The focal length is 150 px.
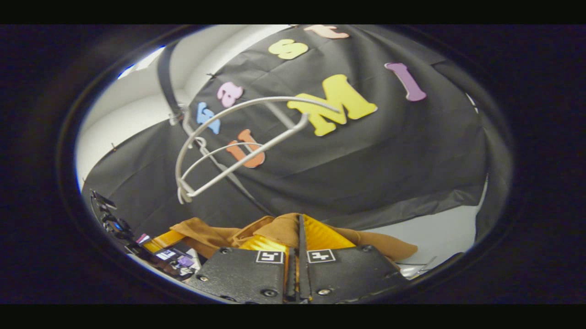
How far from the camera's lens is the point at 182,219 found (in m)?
1.083

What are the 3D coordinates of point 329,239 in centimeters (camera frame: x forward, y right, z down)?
(10.2, 3.0, 5.1)

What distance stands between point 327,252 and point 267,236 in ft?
0.150

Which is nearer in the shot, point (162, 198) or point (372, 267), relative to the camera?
point (372, 267)

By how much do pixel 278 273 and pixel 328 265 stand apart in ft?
0.086

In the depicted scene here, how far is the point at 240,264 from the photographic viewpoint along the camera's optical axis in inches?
2.56

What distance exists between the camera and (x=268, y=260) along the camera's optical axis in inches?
2.78

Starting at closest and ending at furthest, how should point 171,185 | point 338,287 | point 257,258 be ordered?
point 338,287, point 257,258, point 171,185

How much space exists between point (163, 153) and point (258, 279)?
144.1 cm

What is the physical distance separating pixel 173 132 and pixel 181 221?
904mm

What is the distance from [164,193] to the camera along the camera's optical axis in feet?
3.371

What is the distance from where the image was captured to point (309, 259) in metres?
0.072

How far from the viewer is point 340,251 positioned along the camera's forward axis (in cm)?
7.7

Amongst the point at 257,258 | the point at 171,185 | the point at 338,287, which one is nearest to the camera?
the point at 338,287

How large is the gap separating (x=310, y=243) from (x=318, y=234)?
14 mm

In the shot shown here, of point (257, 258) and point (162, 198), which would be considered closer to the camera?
point (257, 258)

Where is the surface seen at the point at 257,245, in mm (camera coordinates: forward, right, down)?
(95, -23, 53)

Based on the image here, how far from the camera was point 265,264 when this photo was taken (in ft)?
0.221

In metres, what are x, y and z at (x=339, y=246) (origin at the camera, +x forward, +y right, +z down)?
(0.092, 0.035, 0.054)

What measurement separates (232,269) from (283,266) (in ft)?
0.089

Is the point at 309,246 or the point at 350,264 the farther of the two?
the point at 309,246

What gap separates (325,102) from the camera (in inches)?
28.14

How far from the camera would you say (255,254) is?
2.98 inches
